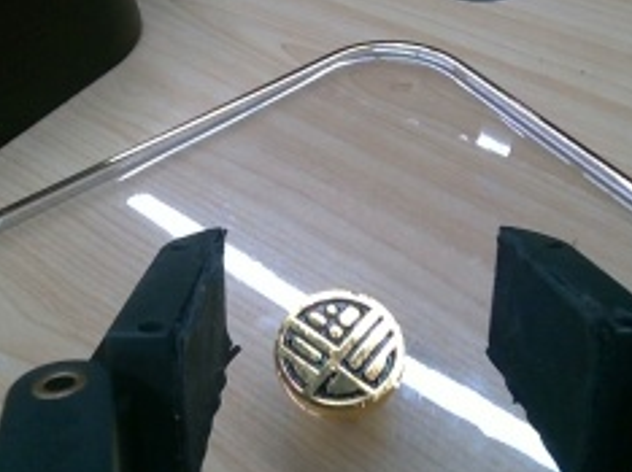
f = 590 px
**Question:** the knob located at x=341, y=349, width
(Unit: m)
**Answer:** 0.031 m

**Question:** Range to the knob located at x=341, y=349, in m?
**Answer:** 0.146 m

